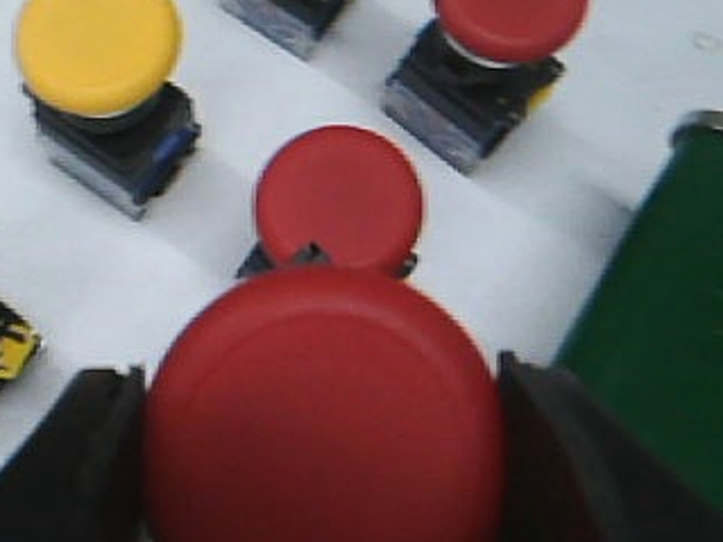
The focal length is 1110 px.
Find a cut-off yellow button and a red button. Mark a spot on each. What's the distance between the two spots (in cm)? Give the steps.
Cut-off yellow button: pixel (98, 32), depth ≈ 25.3 cm
Red button: pixel (325, 429), depth ≈ 11.1 cm
Gap across the image ≈ 7.8 cm
Depth gap = 25.3 - 11.1 = 14.2 cm
Total distance = √(gap across the image² + depth gap²) = √(7.8² + 14.2²) = 16.2 cm
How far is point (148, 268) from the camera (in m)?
0.312
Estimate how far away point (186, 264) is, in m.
0.313
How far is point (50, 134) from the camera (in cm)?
29.4
